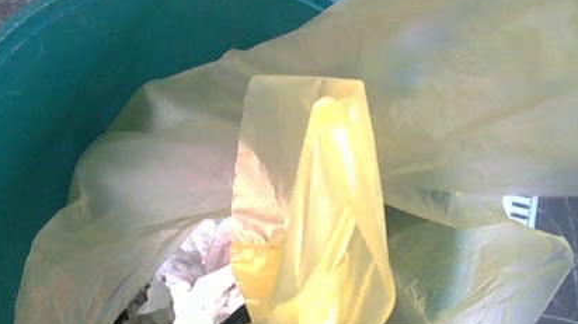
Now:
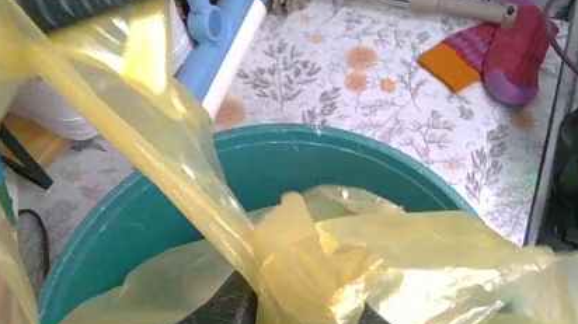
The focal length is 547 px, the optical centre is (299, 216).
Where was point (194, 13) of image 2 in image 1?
out of view
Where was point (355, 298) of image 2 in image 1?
moved
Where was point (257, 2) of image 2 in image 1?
out of view
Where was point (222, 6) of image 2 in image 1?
out of view
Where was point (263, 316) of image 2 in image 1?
moved
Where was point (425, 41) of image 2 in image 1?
out of view
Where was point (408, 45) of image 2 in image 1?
out of view
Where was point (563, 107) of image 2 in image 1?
out of view
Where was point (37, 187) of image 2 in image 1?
out of view
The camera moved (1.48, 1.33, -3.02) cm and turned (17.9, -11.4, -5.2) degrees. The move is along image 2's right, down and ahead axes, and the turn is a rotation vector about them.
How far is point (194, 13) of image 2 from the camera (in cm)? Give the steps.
Same point in image 1: out of view, so can't triangulate
Depth ≈ 60.5 cm
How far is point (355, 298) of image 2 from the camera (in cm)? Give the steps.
Same point in image 1: it moved, so can't triangulate
Depth ≈ 11.0 cm
